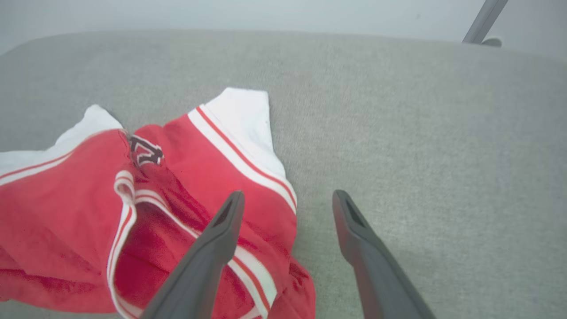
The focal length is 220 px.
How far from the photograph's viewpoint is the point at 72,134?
0.25 m

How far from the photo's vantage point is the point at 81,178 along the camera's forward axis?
152 millimetres

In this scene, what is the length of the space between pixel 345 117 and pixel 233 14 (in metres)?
0.41

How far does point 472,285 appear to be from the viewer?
151 mm

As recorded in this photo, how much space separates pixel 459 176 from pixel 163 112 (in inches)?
12.03

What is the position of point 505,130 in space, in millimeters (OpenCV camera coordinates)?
(226, -29, 212)

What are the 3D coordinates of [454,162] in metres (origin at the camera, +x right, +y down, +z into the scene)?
(0.157, 0.004, 0.196)

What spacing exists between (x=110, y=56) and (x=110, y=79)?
67mm

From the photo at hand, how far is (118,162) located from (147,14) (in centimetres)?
52.7

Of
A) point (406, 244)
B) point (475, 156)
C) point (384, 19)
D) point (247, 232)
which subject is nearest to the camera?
point (247, 232)

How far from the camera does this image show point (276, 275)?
0.14 m

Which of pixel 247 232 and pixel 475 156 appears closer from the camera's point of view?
pixel 247 232

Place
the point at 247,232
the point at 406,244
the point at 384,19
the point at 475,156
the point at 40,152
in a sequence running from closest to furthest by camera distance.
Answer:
the point at 247,232 → the point at 406,244 → the point at 475,156 → the point at 40,152 → the point at 384,19

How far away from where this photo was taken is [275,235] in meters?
0.15

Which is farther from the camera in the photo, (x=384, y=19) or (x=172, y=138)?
(x=384, y=19)

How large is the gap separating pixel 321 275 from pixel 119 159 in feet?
0.56

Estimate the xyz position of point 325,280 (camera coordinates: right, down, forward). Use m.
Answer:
(0.032, 0.091, 0.162)

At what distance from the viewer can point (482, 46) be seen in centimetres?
28.7

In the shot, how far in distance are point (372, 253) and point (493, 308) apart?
0.516 feet

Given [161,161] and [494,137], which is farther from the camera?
[494,137]

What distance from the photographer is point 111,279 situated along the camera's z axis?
11.8 cm

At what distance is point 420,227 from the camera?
0.563ft

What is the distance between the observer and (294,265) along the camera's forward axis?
158 millimetres
